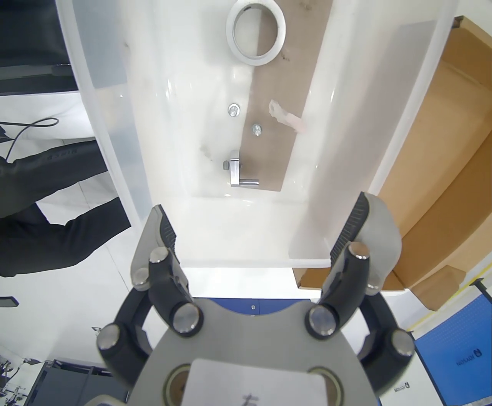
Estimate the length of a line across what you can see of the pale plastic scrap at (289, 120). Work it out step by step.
True span: about 4.9 cm
Edge pixels: (268, 106), (304, 130)
Span in the image = sqrt((304 - 268)^2 + (130 - 106)^2) = 43 px
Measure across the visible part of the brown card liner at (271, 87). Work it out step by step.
True span: about 5.8 cm
Edge pixels: (251, 82), (307, 97)
Span in the image = sqrt((307 - 251)^2 + (97 - 82)^2) = 58 px
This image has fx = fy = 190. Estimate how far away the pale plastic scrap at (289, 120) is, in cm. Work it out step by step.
Distance = focal length * true span / span in the image = 190 * 4.9 / 43 = 21.7 cm
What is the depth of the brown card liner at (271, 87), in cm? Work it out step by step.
Distance = focal length * true span / span in the image = 190 * 5.8 / 58 = 19.0 cm
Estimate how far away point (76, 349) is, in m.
2.623
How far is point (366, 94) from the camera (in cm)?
18.1
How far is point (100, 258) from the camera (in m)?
1.369
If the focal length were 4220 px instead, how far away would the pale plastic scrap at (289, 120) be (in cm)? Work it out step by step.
Distance = focal length * true span / span in the image = 4220 * 4.9 / 43 = 480.9 cm
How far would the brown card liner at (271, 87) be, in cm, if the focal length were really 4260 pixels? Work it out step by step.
Distance = focal length * true span / span in the image = 4260 * 5.8 / 58 = 426.0 cm
